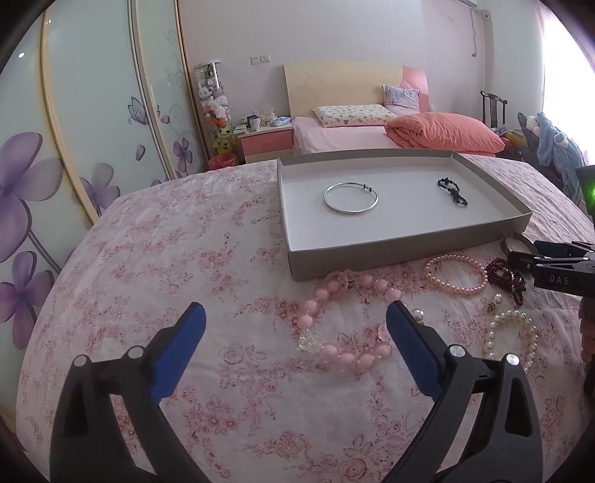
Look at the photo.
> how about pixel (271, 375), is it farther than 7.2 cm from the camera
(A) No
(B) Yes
B
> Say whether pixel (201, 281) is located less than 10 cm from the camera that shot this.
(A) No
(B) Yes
A
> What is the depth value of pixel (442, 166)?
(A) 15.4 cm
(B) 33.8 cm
B
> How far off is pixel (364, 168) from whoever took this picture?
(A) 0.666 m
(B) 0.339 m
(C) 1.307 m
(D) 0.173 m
B
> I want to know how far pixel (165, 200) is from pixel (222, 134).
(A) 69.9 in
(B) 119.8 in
A
